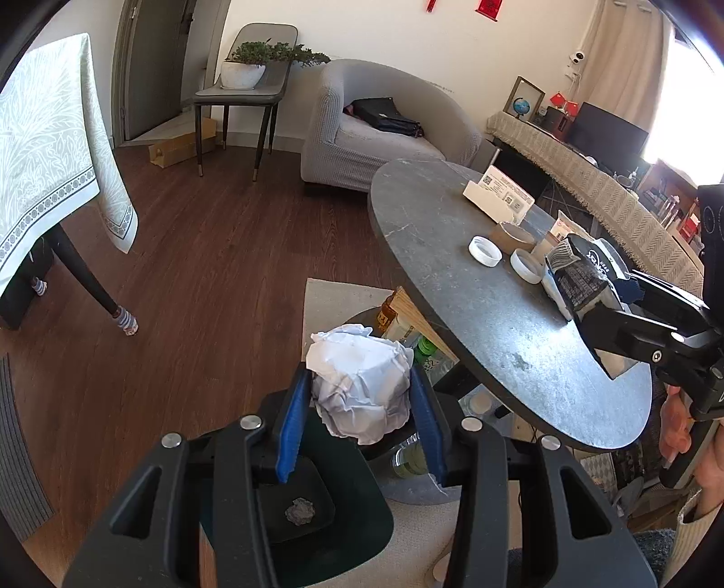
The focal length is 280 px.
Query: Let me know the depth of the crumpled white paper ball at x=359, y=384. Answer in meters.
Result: The camera is 0.103 m from the crumpled white paper ball at x=359, y=384.
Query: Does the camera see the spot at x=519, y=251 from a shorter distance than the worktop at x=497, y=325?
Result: No.
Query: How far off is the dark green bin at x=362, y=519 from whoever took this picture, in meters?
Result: Roughly 0.329 m.
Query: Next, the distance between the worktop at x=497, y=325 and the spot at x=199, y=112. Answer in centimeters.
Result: Estimated: 141.8 cm.
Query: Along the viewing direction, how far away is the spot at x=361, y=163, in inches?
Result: About 40.2 in from the camera.
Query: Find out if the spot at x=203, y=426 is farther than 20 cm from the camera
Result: Yes.
